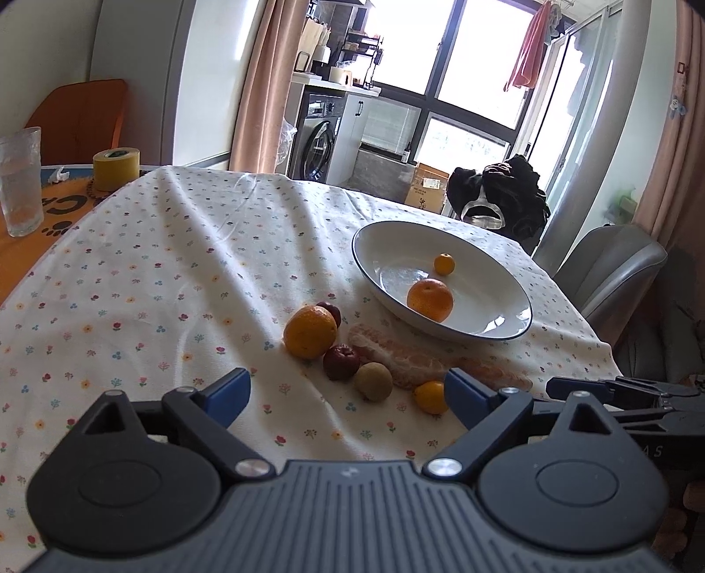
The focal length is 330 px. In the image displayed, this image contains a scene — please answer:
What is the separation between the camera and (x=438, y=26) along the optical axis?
201.7cm

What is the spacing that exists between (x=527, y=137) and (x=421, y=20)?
136.2cm

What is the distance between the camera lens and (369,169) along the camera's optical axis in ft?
9.062

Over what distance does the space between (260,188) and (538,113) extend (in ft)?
7.716

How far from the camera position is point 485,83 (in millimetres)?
2121

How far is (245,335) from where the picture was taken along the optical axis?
0.781 ft

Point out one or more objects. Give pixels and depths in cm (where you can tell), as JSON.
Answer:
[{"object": "mandarin", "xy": [430, 299], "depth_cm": 28.3}, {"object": "grey chair", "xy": [611, 273]}, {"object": "small kumquat", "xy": [443, 264], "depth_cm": 37.9}, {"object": "yellow tape roll", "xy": [115, 169], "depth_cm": 36.7}, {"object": "white bowl", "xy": [374, 237], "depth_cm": 36.4}]

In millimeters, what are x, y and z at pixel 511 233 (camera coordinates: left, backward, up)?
(-638, -1161, 237)

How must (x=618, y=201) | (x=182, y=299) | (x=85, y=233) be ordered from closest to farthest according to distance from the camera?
(x=182, y=299)
(x=85, y=233)
(x=618, y=201)

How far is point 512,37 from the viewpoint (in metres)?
1.781

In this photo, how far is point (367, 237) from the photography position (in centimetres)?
35.4

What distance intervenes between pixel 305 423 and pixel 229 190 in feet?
1.261

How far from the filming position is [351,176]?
9.203ft

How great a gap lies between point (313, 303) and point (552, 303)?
36.6 cm

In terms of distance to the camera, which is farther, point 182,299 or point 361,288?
point 361,288

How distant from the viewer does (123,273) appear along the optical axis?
252 mm

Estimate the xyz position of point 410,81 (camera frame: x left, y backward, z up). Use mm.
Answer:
(-530, -2376, 1842)

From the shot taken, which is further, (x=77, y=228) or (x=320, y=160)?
(x=320, y=160)
